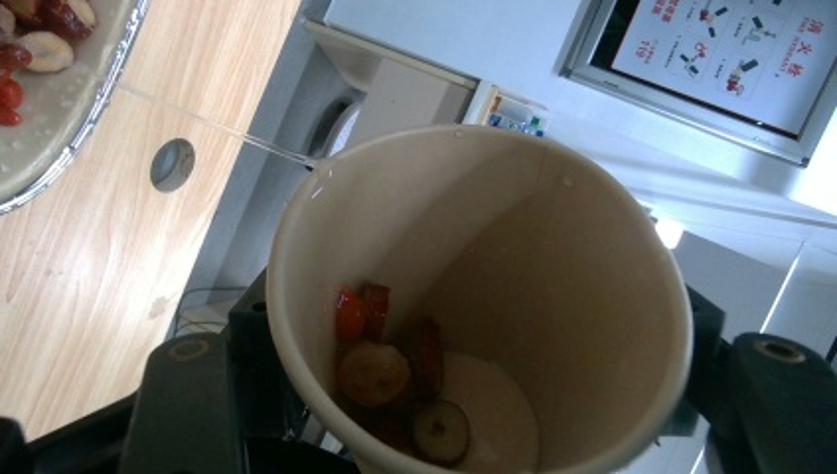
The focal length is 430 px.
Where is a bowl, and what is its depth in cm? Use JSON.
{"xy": [466, 214], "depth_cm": 11.4}
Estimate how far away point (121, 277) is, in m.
0.365
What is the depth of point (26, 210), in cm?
26.6
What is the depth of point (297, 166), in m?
1.912
